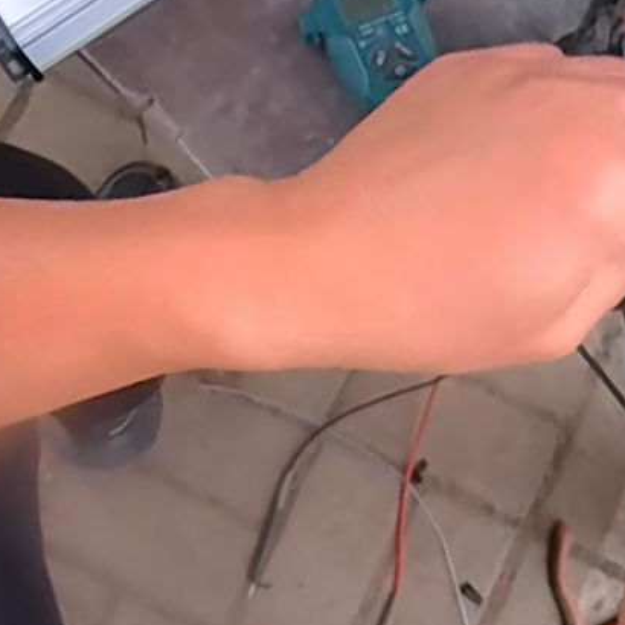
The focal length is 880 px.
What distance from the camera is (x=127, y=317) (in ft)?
0.713

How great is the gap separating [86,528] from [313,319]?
617mm

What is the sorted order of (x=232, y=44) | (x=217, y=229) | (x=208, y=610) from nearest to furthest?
(x=217, y=229)
(x=232, y=44)
(x=208, y=610)

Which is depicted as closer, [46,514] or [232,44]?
[232,44]

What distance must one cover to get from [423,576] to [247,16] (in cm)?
48.6

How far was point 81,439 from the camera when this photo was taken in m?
0.713

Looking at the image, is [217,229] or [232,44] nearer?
[217,229]

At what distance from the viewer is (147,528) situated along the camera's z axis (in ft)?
2.531

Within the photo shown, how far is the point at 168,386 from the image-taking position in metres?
0.800

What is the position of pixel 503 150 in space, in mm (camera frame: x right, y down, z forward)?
(45, -38, 206)

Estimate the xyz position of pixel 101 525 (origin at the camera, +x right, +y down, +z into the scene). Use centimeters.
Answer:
(-18.6, 18.7, 77.0)

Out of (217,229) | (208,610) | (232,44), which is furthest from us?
(208,610)

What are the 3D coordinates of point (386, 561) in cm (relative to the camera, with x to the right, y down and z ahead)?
(6.4, 21.6, 76.9)

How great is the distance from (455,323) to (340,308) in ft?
0.093

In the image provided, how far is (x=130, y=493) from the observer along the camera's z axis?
0.777 m

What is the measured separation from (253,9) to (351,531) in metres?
0.448

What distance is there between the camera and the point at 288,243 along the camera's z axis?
21.7cm

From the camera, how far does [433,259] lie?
0.679 ft

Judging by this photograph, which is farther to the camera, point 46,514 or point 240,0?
point 46,514

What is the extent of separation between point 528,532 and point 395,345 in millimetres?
601

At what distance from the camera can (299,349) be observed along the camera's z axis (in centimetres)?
22.2

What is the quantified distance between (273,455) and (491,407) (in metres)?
0.197

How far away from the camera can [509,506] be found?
0.773 metres
